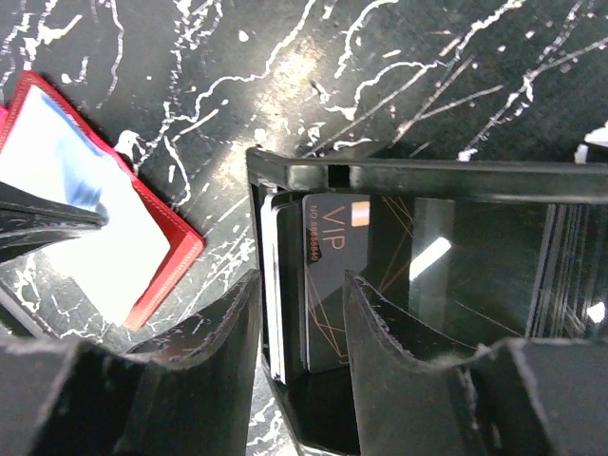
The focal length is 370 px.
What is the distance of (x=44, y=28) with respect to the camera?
0.22m

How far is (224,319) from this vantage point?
0.09 meters

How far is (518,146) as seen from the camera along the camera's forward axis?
0.16m

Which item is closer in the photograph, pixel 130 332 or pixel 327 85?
pixel 327 85

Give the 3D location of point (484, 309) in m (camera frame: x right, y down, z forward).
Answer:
(0.088, 0.039, 0.185)

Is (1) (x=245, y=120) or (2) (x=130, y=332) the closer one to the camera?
(1) (x=245, y=120)

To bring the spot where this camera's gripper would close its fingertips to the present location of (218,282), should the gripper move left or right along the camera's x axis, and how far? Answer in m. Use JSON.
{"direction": "left", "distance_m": 0.055}

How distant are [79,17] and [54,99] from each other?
0.172 ft

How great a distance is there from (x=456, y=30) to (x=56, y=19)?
225 mm

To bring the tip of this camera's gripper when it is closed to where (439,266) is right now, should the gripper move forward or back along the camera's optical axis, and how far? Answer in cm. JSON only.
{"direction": "forward", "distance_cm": 3.7}

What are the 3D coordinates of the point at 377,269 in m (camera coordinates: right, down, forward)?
(0.034, 0.018, 0.179)

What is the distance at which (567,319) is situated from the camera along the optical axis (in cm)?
17.2

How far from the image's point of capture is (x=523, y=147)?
0.16m

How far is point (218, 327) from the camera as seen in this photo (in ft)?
0.29

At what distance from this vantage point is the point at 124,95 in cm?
21.9

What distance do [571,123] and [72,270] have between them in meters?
0.31

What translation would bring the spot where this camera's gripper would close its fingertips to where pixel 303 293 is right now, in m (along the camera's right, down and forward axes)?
(0.000, 0.007, 0.011)

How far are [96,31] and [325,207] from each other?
176 millimetres

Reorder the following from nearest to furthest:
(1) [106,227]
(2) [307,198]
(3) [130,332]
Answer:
(2) [307,198] < (1) [106,227] < (3) [130,332]

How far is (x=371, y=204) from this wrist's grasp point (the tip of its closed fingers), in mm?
48

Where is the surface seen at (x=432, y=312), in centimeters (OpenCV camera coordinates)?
(6.5, 4.2, 19.3)

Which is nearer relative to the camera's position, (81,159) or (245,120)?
(245,120)

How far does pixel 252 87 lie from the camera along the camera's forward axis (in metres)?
0.19

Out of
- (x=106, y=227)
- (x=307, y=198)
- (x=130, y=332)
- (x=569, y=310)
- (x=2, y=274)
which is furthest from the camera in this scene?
(x=2, y=274)

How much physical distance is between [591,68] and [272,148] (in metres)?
0.14

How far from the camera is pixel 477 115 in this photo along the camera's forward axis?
0.16 meters

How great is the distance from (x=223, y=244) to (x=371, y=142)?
0.353 feet
